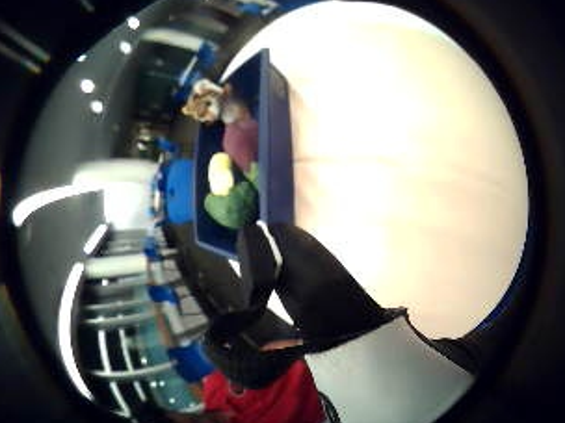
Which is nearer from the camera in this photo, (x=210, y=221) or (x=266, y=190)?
(x=266, y=190)

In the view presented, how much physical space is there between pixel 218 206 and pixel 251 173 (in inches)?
3.42

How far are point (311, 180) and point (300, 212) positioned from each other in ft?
0.187

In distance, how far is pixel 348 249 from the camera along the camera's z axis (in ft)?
0.694

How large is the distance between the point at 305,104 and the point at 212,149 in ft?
0.829

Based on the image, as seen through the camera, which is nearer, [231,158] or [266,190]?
[266,190]

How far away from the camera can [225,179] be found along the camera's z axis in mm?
239

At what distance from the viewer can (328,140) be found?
0.716 feet

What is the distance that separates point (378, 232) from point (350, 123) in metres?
0.168

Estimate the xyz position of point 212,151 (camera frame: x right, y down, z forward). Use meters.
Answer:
(-0.179, -0.160, 0.328)

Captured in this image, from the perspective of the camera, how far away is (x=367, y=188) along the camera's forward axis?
194 mm

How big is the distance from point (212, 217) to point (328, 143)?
0.291m

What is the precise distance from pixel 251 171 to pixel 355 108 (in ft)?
0.685

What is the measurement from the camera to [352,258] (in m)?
0.208

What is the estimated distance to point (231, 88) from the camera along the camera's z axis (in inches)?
10.26

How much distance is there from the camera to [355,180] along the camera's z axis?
0.202 meters

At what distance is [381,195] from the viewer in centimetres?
18.3

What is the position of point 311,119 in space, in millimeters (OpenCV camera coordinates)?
(57, -162, 230)

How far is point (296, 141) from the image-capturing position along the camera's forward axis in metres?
0.249

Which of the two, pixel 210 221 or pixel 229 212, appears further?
pixel 210 221

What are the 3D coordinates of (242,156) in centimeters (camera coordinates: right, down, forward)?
(-7.5, -10.7, 26.0)
